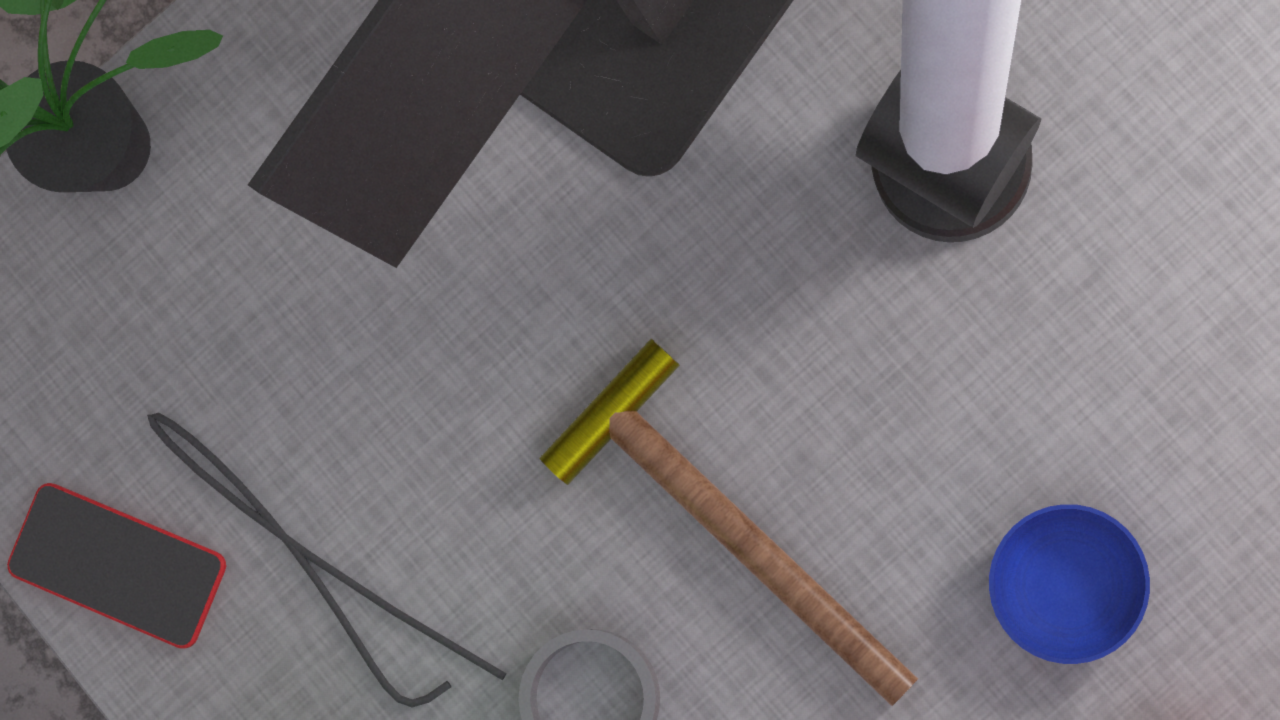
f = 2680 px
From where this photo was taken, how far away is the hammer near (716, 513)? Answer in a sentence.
Relative to the camera, the hammer near (716, 513) sits at a depth of 1.77 meters.
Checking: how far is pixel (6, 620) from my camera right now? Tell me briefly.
Measured from the camera, pixel (6, 620) is 2.60 meters away.
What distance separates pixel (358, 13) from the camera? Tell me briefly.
Pixel (358, 13) sits 1.86 meters from the camera.
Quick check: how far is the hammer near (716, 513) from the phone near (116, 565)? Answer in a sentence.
The distance from the hammer near (716, 513) to the phone near (116, 565) is 0.42 meters.
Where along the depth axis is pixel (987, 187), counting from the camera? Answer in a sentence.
From the viewpoint of this photo, pixel (987, 187) is 1.65 meters away.
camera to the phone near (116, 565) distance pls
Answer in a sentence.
The photo places the phone near (116, 565) at a depth of 1.84 meters.
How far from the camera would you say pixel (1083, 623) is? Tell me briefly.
The scene depth at pixel (1083, 623) is 1.75 meters.
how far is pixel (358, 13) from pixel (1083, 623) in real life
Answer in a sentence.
Pixel (358, 13) lies at a distance from pixel (1083, 623) of about 0.65 meters.
